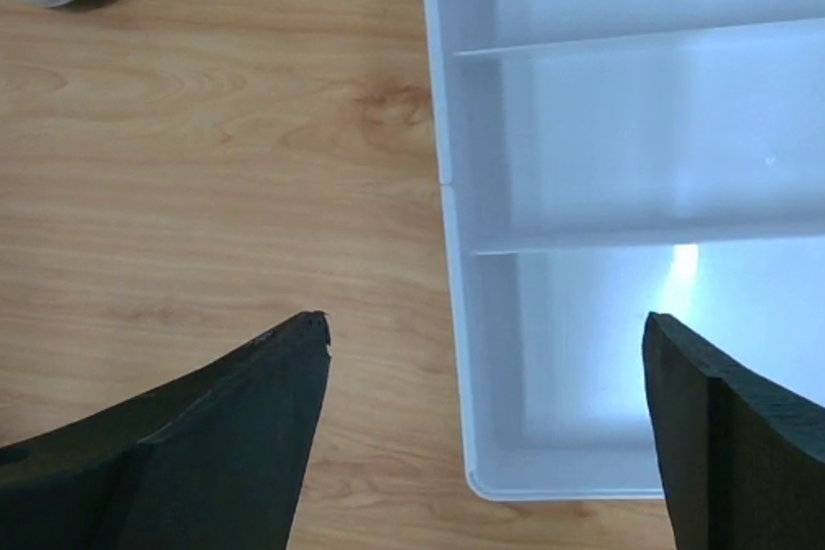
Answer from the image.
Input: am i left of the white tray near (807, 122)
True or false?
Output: True.
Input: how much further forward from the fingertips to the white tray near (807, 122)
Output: 14.4 centimeters.
